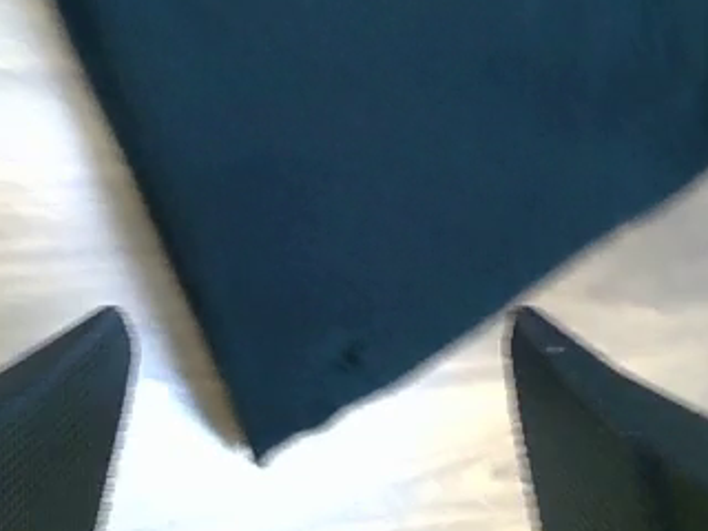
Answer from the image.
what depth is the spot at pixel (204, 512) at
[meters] ~0.276 m
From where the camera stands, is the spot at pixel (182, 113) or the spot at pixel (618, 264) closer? the spot at pixel (182, 113)
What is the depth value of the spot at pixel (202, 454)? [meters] ~0.274 m
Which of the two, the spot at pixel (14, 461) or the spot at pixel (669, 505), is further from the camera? the spot at pixel (14, 461)
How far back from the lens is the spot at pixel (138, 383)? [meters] ~0.261 m
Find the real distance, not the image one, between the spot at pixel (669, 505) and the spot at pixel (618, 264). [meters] ~0.304 m
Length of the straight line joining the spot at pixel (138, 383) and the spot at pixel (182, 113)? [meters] ~0.082 m
